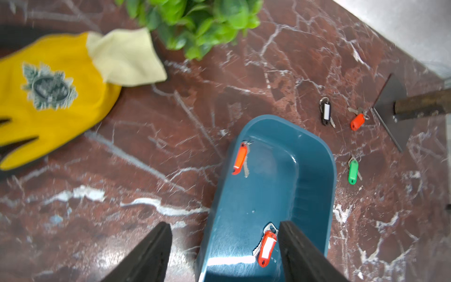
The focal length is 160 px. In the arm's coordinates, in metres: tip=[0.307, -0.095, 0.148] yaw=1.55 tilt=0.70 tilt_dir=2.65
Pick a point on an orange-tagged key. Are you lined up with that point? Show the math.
Orange-tagged key: at (270, 238)
Going straight down, the gripper lands at: (189, 192)
Offset right in the picture ≈ 0.125 m
Offset up in the picture ≈ -0.072 m
Picture right, in the arm's axes = (cos(yaw), sin(yaw)) = (cos(1.55), sin(1.55)) = (0.021, 1.000)
Picture up, in the arm's axes = (-sin(yaw), cos(yaw)) = (-1.000, 0.021)
Move = offset right × picture right + offset up × picture up = 0.125 × (0.021, 1.000) + (-0.072) × (-1.000, 0.021) = (0.075, 0.123) m
Target = tip + move = (0.307, -0.095) + (0.075, 0.123) = (0.382, 0.028) m
Length of the move = √(0.075² + 0.123²) = 0.144 m
Lined up (within 0.02 m)? 0.144 ≥ 0.02, so no
